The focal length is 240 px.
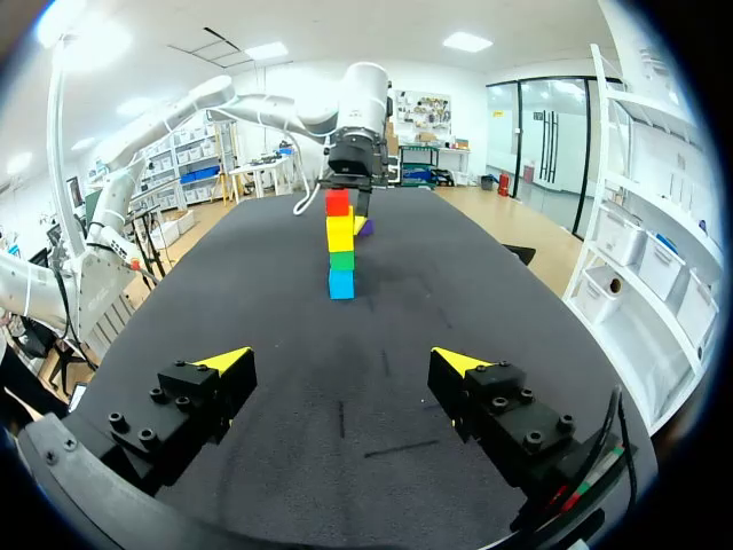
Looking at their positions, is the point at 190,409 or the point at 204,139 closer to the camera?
the point at 190,409

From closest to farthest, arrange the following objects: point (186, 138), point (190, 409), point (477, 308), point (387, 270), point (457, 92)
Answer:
point (190, 409) → point (477, 308) → point (387, 270) → point (186, 138) → point (457, 92)

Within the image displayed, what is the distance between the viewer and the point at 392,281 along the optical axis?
342mm

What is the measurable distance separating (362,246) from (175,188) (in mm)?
4273

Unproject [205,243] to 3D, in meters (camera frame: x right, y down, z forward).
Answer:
(-0.338, -0.054, 0.492)

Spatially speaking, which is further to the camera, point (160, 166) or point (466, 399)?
point (160, 166)

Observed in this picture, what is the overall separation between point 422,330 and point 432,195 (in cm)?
61.7

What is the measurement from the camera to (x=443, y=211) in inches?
23.96

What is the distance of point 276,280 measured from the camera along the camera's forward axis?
35.5 centimetres

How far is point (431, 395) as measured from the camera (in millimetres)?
184

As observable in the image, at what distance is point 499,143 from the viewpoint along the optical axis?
3.748 m

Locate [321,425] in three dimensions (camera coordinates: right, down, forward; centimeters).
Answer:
(-2.4, 13.0, 16.6)

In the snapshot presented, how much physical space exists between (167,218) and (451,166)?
5171 millimetres

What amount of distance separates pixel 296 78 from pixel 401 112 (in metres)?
2.081

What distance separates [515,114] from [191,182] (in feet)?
20.582

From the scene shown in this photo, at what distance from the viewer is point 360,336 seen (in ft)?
0.836

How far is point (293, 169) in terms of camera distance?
3820 mm

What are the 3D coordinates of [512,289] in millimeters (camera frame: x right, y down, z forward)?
(245, 35, 307)

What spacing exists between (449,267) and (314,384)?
0.274 meters

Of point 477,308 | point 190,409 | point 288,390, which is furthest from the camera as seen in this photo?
point 477,308

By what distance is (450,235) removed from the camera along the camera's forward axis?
47.5 centimetres

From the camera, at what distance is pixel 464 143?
4.147 metres

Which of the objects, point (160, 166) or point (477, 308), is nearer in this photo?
point (477, 308)
